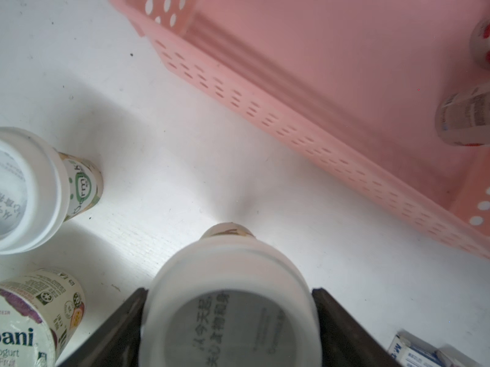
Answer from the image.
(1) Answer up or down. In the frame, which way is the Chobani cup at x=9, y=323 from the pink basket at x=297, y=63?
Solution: down
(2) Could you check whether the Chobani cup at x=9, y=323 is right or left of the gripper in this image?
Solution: left
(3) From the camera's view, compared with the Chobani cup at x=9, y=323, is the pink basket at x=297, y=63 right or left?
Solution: right
